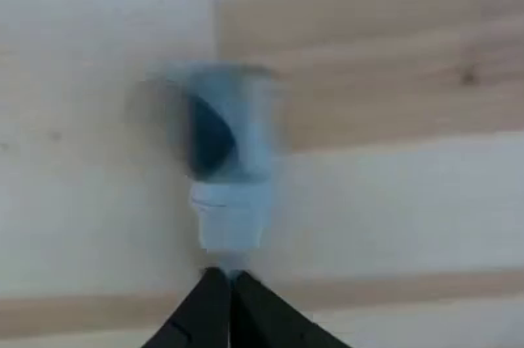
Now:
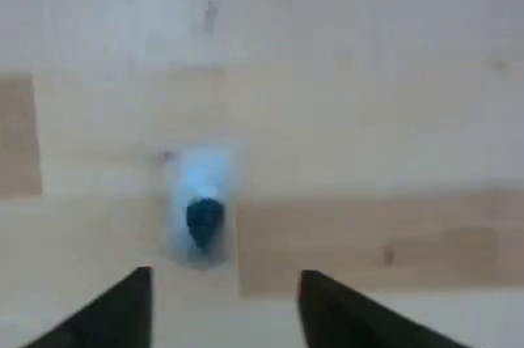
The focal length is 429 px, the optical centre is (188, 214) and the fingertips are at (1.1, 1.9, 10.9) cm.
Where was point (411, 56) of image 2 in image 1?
out of view
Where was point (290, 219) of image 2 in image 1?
[305, 14]
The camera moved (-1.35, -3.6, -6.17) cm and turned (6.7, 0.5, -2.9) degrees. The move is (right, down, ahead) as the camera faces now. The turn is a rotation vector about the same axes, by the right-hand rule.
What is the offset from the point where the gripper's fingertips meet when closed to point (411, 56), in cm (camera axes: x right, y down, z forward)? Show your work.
Match in image 1: out of view, so can't triangulate
Estimated depth ≈ 15.6 cm
Right of the camera = (x − centre x) × depth ÷ focal length = (411 − 188) × 15.6 ÷ 429 = 8.1 cm
Down from the camera = (y − centre y) × depth ÷ focal length = (56 − 214) × 15.6 ÷ 429 = -5.7 cm
Offset = (right, down, depth) − fingertips = (8.1, -5.7, 15.6) − (1.1, 1.9, 10.9) = (7.0, -7.6, 4.7) cm
Between the fingers? no
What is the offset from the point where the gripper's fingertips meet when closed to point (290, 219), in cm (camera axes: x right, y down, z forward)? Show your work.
Match in image 1: (305, 14)
Lens distortion: small
With the camera's turn undone = (305, 14) rotated by (-6.7, -0.5, 2.9) degrees = (304, 78)
Parallax in y = 78 − 219 = -141 px
Pixels from centre = 78 − 214 = -136 px
Depth = (focal length × move down − pixels from centre × move ahead) ÷ parallax = (429 × (-3.6) − (-136) × (-6.17)) ÷ (-141) = (-1544.4 − 839.12) ÷ (-141) = -2383.52 ÷ (-141) = 16.9 cm
Right of the camera = (x − centre x) × depth ÷ focal length = (290 − 188) × 16.9 ÷ 429 = 4.0 cm
Down from the camera = (y − centre y) × depth ÷ focal length = (219 − 214) × 16.9 ÷ 429 = 0.2 cm
Offset = (right, down, depth) − fingertips = (4.0, 0.2, 16.9) − (1.1, 1.9, 10.9) = (2.9, -1.7, 6.0) cm
Between the fingers? no
